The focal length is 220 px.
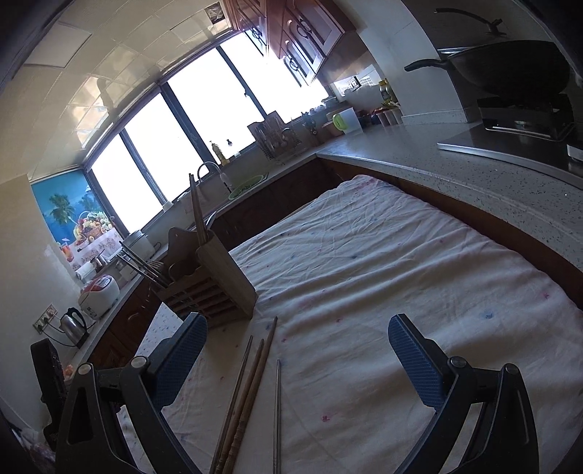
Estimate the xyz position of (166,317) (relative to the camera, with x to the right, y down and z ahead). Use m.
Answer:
(-0.370, 0.192, 0.543)

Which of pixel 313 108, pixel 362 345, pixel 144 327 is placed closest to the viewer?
pixel 362 345

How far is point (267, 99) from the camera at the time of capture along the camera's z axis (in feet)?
5.61

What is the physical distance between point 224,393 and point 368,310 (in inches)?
8.18

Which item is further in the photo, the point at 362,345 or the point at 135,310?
the point at 135,310

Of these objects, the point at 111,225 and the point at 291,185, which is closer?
the point at 291,185

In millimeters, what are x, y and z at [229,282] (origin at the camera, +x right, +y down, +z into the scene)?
(-104, 50, 336)

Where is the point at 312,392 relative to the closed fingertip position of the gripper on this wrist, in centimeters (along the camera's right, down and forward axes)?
(1.5, 10.2, 5.7)

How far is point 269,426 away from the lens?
0.17m

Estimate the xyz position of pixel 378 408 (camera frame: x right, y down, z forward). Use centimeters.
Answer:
(6.7, 13.0, 14.1)

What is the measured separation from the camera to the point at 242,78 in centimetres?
158.3

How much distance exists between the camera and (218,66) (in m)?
1.50

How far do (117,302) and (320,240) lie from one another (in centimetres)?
138.8

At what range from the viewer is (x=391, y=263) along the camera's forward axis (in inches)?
10.88

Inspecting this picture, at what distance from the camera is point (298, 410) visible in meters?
0.17

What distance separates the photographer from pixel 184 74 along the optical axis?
148.2 cm

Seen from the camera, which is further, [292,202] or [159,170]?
[159,170]

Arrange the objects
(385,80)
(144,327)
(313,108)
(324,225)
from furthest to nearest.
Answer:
(313,108) → (144,327) → (385,80) → (324,225)

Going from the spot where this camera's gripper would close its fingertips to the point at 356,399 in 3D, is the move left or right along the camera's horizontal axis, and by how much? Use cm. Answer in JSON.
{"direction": "right", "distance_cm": 5.1}

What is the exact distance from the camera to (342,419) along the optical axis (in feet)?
0.49

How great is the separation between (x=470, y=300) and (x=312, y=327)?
0.609ft

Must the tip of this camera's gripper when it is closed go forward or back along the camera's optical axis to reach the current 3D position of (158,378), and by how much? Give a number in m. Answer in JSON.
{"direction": "back", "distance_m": 0.070}

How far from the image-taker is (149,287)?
1.33 metres

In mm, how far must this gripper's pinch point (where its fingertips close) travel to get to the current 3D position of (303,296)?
197

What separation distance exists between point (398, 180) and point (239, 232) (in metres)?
1.17

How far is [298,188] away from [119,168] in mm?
2046

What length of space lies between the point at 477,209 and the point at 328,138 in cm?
160.6
